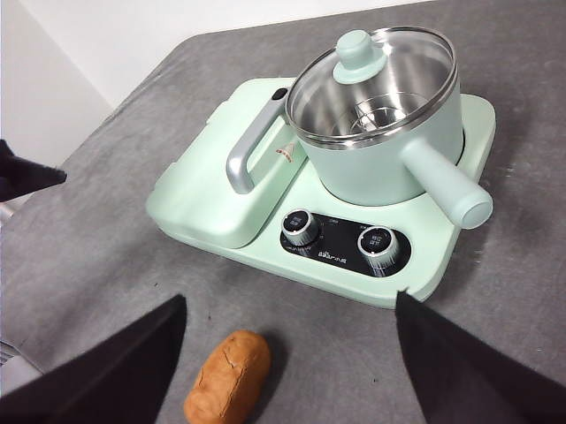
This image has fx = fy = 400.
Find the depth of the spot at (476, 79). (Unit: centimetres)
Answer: 52.0 centimetres
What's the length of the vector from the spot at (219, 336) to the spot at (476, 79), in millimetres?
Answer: 450 millimetres
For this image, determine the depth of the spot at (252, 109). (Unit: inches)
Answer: 20.4 inches
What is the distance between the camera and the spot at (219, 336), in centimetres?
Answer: 43.2 centimetres
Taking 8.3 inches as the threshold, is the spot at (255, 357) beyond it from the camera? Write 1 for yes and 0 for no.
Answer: 1
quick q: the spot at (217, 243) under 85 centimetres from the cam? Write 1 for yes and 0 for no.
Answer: 1
